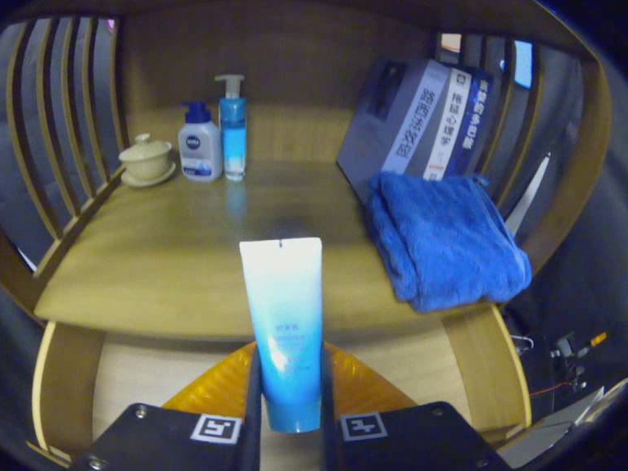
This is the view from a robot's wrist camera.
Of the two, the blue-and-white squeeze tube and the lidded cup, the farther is the lidded cup.
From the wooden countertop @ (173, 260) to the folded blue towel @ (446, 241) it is 266 mm.
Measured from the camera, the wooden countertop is 251 mm away.
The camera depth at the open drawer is 255 mm.
